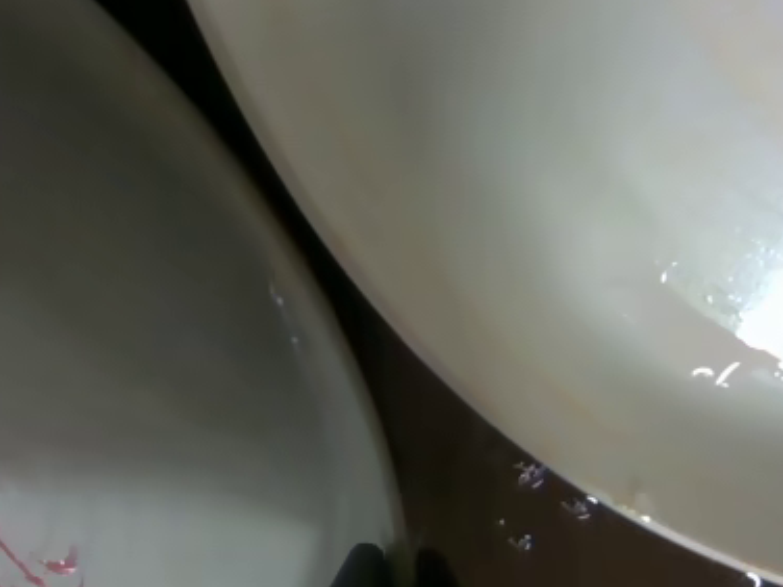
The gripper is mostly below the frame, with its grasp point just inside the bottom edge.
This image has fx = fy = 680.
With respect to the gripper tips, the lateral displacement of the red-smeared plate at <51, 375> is 5.5 centimetres to the left.
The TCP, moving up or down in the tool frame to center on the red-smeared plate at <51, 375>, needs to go 2.1 centimetres up.
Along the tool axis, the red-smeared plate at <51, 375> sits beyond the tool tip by 2.2 centimetres.
